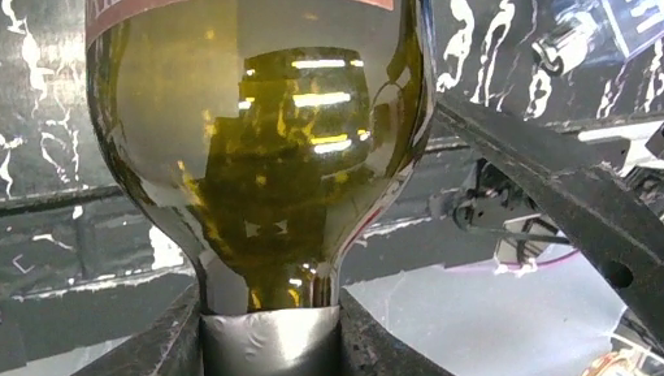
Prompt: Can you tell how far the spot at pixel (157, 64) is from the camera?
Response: Around 9.3cm

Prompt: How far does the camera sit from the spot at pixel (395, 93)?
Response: Around 10.3cm

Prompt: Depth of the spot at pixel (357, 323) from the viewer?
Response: Around 10.6cm

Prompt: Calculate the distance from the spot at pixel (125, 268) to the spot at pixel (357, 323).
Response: Around 33.3cm

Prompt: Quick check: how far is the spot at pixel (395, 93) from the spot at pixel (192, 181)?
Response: Around 3.9cm

